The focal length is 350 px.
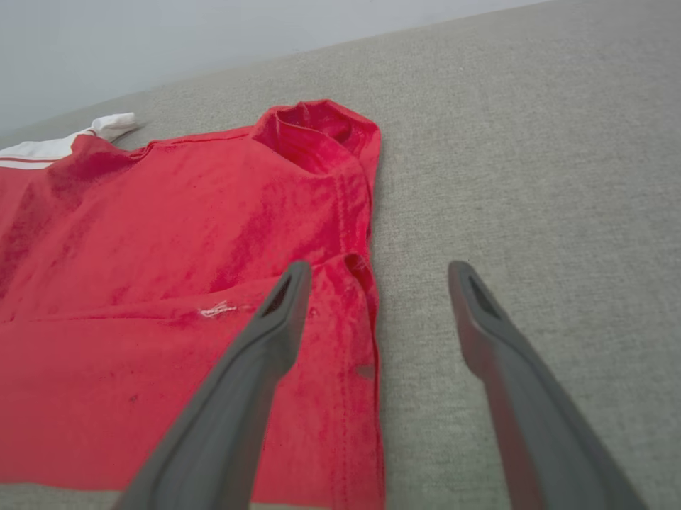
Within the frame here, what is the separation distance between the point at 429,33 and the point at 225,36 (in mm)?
339

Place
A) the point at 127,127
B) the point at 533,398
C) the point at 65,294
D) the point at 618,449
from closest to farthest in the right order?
1. the point at 533,398
2. the point at 618,449
3. the point at 65,294
4. the point at 127,127

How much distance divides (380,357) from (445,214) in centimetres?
8.4

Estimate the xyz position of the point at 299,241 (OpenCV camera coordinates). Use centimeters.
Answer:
(-2.2, -0.8, 19.7)

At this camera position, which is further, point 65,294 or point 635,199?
point 65,294

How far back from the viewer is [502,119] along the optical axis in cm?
21.3

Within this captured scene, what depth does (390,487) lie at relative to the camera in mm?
130

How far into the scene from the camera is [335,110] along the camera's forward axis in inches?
9.14

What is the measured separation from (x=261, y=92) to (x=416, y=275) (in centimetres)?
24.3

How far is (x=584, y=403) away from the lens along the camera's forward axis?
0.124 metres

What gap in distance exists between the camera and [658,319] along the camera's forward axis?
13.0cm

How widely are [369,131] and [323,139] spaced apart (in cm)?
3.0

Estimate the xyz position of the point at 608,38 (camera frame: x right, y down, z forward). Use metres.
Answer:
(0.207, -0.169, 0.240)

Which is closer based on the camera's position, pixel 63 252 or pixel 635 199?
pixel 635 199

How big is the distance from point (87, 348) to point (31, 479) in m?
0.063

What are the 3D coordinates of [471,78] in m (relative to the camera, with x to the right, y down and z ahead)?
(0.097, -0.132, 0.246)

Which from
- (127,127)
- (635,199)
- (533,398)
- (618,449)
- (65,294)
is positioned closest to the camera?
(533,398)

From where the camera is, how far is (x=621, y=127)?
7.33 inches

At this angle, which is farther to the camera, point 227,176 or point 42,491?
point 227,176

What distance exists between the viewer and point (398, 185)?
20.3 centimetres

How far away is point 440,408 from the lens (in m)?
0.137

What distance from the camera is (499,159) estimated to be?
0.639 feet

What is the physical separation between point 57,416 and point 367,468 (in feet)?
0.518
